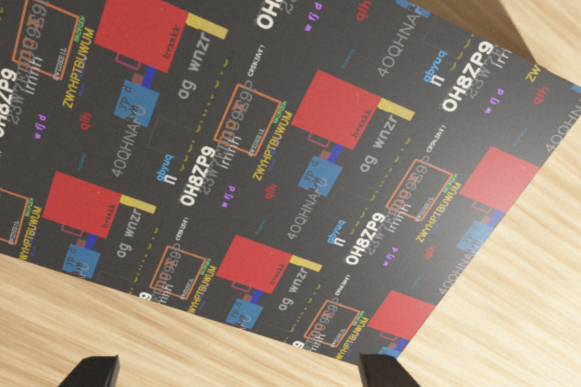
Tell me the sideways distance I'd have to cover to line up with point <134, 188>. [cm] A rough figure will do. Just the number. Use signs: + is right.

-4

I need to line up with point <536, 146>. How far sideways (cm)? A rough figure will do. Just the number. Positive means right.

12

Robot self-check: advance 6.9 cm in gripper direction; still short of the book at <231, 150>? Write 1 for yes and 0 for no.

1

